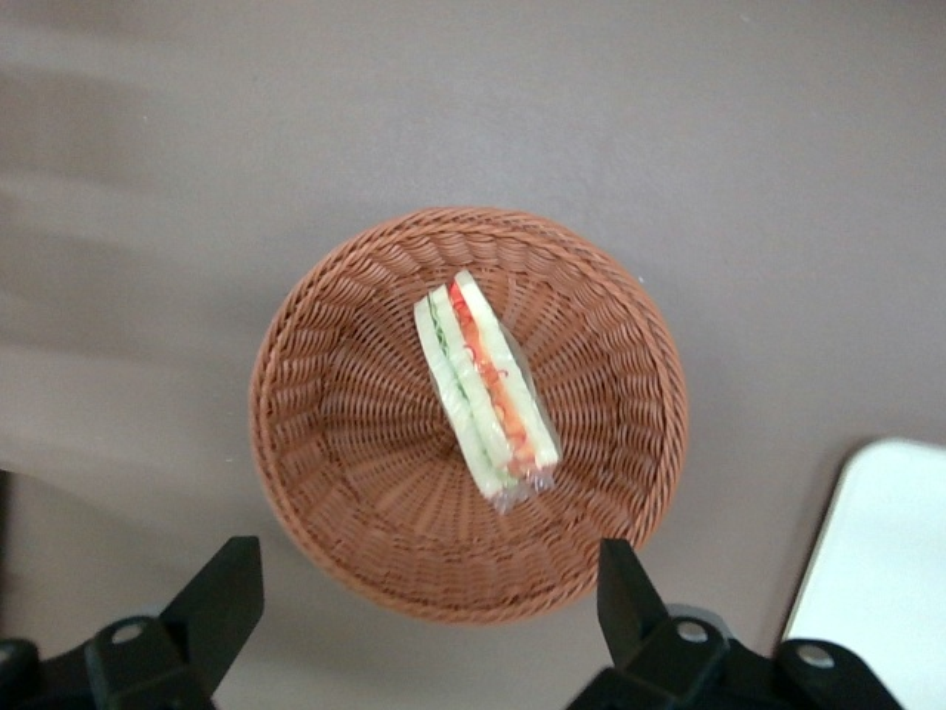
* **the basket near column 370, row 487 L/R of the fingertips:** left
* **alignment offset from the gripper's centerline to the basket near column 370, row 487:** left: 68 millimetres, down: 87 millimetres
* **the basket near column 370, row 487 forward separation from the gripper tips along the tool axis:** 263 millimetres
